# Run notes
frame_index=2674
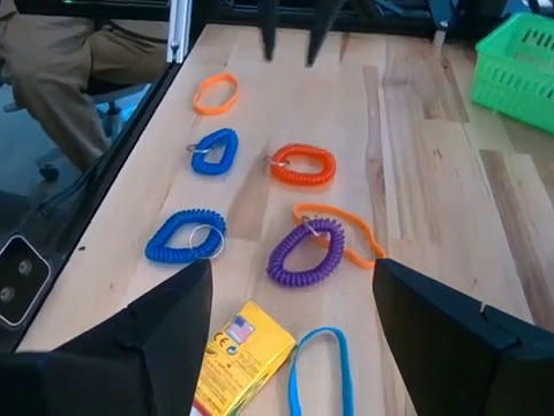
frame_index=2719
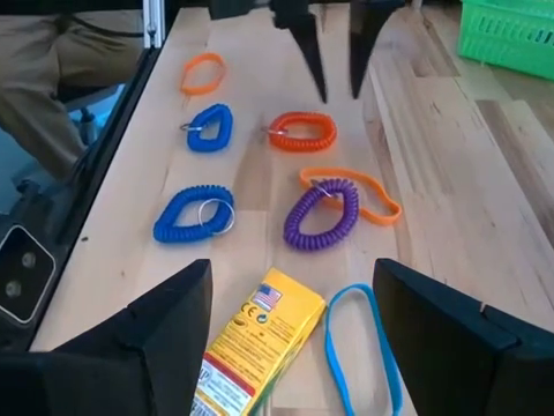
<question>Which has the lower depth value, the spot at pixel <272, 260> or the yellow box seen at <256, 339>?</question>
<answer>The yellow box seen at <256, 339></answer>
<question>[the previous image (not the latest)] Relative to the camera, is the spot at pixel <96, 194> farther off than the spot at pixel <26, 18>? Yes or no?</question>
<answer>No</answer>
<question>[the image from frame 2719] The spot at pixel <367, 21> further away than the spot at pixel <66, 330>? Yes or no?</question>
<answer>Yes</answer>
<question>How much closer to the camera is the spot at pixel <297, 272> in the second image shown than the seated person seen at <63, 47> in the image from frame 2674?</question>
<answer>665 mm</answer>
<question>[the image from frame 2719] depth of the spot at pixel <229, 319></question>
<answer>215 mm</answer>
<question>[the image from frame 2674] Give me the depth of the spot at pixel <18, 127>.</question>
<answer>1546 mm</answer>
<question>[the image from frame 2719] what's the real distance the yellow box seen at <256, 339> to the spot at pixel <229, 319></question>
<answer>27 mm</answer>
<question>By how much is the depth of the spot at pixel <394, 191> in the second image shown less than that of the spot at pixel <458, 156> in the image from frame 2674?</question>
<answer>65 mm</answer>
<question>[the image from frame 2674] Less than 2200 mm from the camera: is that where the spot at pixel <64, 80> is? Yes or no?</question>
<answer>Yes</answer>
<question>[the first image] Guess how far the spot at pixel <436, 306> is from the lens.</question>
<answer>76 mm</answer>
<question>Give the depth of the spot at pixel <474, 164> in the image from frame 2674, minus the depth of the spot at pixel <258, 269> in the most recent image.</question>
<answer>99 mm</answer>
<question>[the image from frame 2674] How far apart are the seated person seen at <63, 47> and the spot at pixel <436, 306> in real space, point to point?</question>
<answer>1080 mm</answer>
